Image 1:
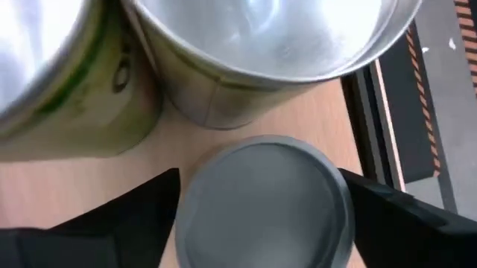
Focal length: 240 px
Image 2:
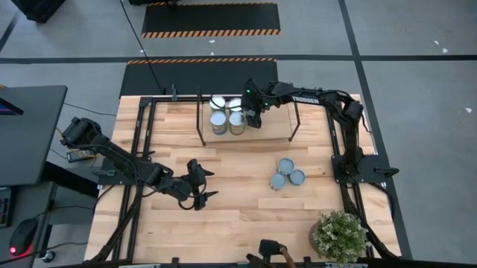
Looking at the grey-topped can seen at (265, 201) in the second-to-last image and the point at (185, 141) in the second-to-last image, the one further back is the point at (185, 141) in the second-to-last image.
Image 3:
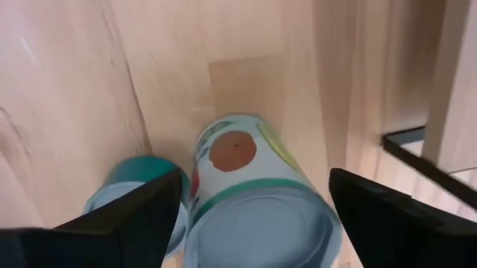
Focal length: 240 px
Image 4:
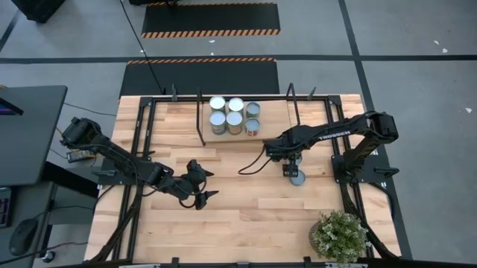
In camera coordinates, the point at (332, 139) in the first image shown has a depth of 16.0 cm.
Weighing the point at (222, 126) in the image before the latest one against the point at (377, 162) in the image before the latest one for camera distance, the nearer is the point at (222, 126) in the image before the latest one.
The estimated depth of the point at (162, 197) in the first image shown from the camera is 8.4 cm.
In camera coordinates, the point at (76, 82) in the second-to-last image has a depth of 14.2 cm.
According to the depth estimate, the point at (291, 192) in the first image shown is 10.0 cm from the camera.
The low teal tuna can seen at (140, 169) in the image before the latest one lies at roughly 14.8 cm from the camera.
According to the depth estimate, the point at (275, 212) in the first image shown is 10.0 cm from the camera.
